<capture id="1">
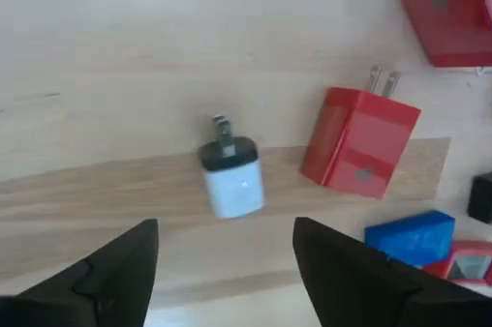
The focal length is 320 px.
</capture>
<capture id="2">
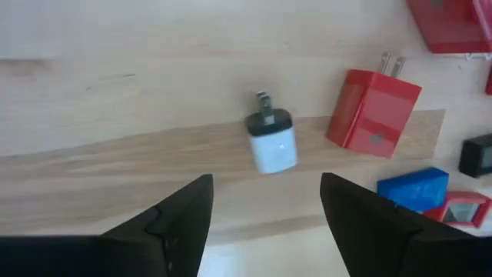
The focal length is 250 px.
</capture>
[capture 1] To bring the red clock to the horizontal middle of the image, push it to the left.
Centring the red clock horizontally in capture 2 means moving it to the left.
